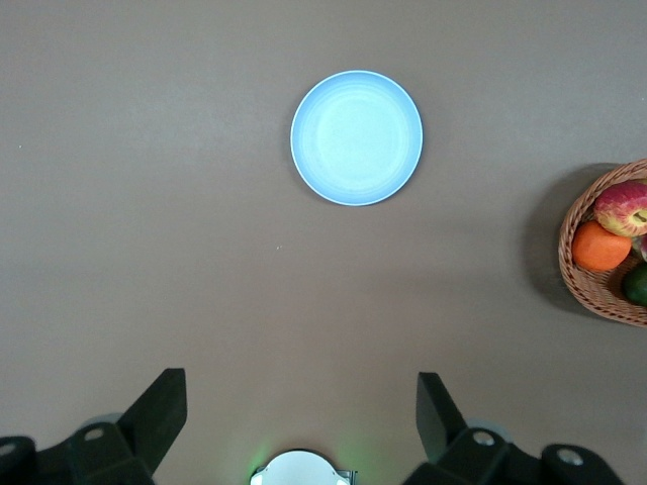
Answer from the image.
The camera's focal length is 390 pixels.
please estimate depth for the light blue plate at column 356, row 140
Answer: About 60.6 centimetres from the camera.
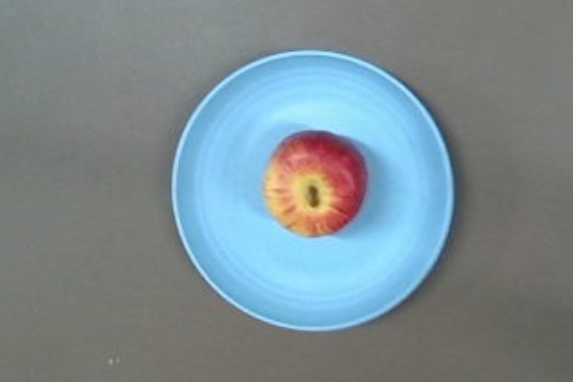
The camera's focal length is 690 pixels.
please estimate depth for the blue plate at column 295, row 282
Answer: About 50.8 centimetres from the camera.
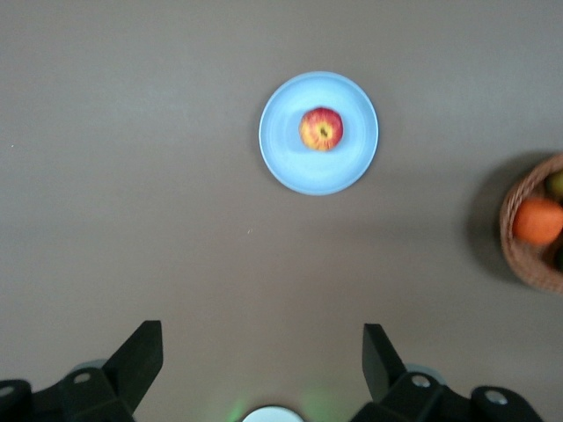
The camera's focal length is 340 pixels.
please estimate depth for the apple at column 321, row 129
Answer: About 52.6 centimetres from the camera.
